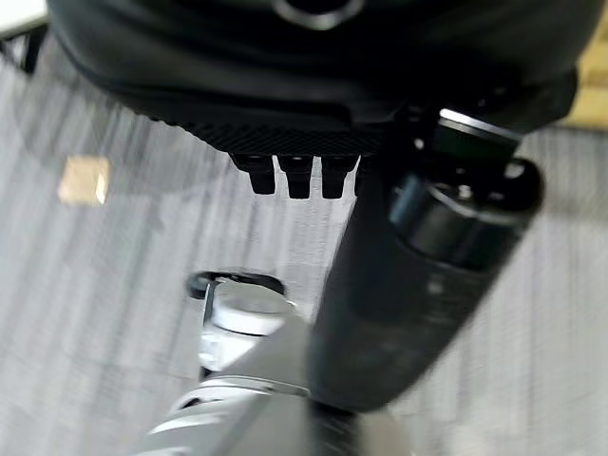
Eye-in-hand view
[request] Which of the spot at pixel (x=90, y=123) and the spot at pixel (x=381, y=402) is at the front, depth-wise?
[reply] spot at pixel (x=381, y=402)
[request] How far is the spot at pixel (x=441, y=112) from me, looking through this camera? [m]
[reply] 0.048
[request] Figure out the depth difference between the spot at pixel (x=164, y=338) and the closer spot at pixel (x=358, y=383)
[m]
[reply] 0.555
[request] Please tell me the depth of the spot at pixel (x=109, y=184) as seen from the camera. [m]
[reply] 0.731
